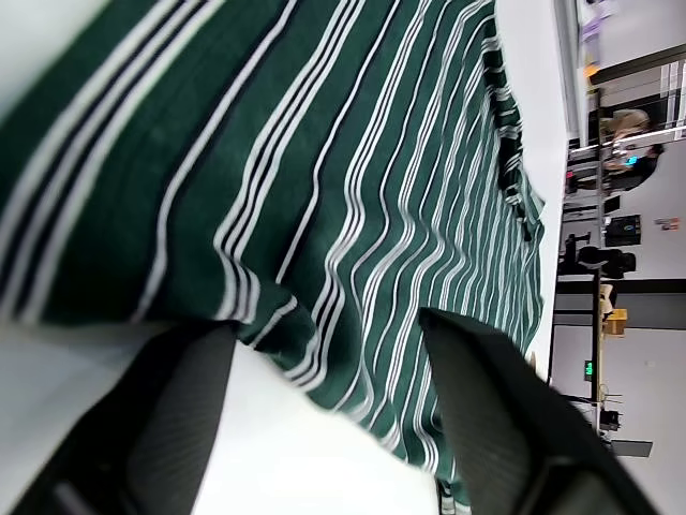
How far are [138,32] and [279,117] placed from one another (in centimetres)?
4.1

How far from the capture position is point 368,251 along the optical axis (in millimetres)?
145

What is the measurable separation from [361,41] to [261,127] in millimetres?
68

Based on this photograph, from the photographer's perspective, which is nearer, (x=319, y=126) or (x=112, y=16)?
(x=112, y=16)

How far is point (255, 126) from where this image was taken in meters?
0.103

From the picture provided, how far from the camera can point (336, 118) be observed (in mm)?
126

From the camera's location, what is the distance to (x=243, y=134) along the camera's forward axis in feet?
0.331

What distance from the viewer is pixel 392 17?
5.94 inches

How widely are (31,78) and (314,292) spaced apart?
89mm

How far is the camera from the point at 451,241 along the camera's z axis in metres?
0.229

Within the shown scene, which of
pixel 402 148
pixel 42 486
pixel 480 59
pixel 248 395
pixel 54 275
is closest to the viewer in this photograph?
pixel 42 486

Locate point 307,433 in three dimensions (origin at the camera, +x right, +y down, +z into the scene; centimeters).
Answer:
(-1.4, 6.3, 13.5)

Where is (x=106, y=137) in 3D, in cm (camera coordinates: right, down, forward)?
(-5.6, -3.4, 7.7)

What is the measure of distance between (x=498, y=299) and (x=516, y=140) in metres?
0.167

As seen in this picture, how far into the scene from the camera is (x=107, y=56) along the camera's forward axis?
7.8 cm

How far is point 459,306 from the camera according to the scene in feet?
0.794

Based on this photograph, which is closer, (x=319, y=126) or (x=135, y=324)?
(x=135, y=324)

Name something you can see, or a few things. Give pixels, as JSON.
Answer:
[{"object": "hem", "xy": [269, 311]}]
